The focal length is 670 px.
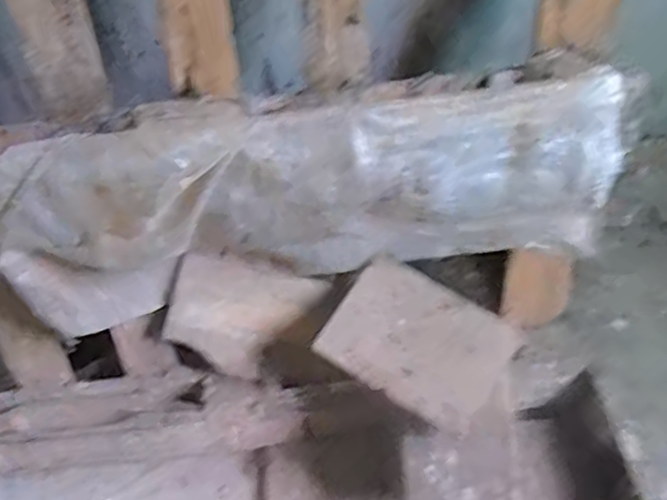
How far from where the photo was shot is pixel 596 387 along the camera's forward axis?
1157 mm

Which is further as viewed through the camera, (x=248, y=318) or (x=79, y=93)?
(x=248, y=318)

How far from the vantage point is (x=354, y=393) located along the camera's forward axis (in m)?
1.151

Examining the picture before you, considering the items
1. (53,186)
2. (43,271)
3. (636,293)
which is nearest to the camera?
(53,186)

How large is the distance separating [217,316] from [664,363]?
77.6cm

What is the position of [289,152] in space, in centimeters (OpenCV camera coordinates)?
(-5.7, -12.7, 87.0)

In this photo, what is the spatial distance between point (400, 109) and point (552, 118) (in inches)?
8.25

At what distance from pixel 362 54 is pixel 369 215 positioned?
0.229 m

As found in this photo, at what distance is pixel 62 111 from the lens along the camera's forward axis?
0.913 m

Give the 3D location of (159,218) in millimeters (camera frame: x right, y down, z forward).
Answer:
(-230, -41, 876)

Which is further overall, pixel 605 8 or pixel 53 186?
pixel 605 8

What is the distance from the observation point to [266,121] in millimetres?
842

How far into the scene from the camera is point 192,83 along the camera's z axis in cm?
91.2

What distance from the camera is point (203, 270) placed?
1065 millimetres

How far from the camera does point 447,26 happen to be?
1.060 meters

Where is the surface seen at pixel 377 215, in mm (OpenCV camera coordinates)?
(62, -50, 961)

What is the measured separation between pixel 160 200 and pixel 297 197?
0.180 metres

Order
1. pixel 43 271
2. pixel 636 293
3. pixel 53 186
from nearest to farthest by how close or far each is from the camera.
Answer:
pixel 53 186 → pixel 43 271 → pixel 636 293

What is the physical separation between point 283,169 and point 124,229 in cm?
22.2

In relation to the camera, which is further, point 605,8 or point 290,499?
point 290,499

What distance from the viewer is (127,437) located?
1.149m

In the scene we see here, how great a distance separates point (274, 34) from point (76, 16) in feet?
1.046

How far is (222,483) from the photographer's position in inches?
45.37
